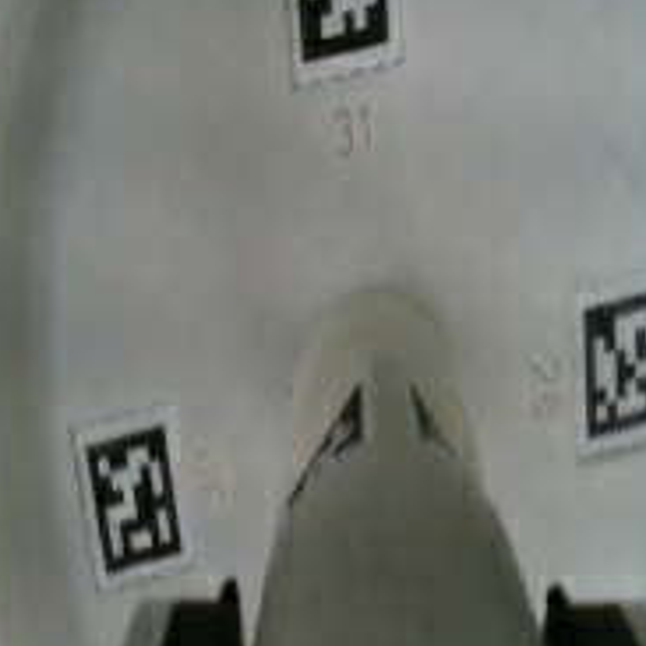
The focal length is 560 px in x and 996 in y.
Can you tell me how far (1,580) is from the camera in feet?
0.47

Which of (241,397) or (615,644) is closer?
(615,644)

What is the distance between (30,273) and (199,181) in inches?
1.67

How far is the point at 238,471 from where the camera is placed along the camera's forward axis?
5.61 inches

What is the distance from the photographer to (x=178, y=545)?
146 mm

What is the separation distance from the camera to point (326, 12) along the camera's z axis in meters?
0.12

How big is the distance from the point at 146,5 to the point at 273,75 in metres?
0.03

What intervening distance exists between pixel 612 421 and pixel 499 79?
5.6cm

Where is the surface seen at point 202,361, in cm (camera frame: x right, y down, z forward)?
(-2.9, 0.5, 13.9)

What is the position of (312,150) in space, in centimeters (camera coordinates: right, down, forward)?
(-0.2, -2.2, 12.9)

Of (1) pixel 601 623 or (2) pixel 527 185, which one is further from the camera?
(2) pixel 527 185

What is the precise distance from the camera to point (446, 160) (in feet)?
0.42

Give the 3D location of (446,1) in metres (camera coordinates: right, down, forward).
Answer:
(0.027, -0.040, 0.123)

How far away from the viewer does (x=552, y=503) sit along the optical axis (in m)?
0.14

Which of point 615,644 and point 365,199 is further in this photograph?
point 365,199

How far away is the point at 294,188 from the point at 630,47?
7.7 cm

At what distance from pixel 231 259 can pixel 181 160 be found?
0.02 meters

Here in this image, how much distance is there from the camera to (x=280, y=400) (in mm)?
139

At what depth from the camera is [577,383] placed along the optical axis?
0.440 feet

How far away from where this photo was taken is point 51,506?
0.15 metres

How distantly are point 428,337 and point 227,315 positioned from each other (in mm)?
49
